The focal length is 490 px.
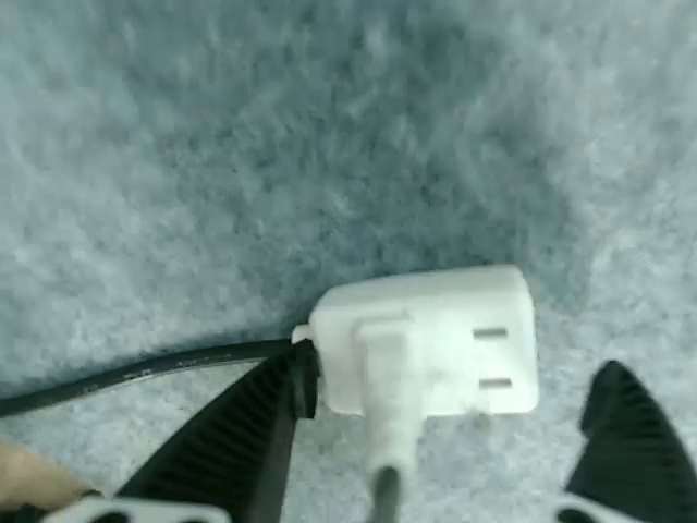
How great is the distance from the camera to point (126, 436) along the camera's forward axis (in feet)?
0.430

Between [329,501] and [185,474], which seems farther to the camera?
[329,501]

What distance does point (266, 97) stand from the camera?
3.37 inches

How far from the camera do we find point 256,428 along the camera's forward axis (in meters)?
0.093

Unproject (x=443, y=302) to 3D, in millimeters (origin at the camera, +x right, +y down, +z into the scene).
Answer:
(17, 8, 102)

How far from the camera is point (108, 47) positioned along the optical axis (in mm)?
80

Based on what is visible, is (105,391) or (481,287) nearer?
(481,287)

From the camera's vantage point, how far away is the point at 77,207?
0.096 m

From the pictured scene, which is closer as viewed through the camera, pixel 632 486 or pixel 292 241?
pixel 632 486

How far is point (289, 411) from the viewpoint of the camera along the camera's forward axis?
10.3cm

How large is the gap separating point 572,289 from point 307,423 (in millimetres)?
75

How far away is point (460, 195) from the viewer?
0.097 metres

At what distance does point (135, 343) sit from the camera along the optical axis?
0.377ft

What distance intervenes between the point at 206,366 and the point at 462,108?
8.1 centimetres

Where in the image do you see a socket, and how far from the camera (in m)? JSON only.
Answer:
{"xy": [436, 328], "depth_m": 0.104}

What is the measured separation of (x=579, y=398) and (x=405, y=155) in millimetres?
82

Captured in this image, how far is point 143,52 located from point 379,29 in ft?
0.128

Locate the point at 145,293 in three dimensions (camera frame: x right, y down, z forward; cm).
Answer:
(-4.7, 0.7, 10.7)
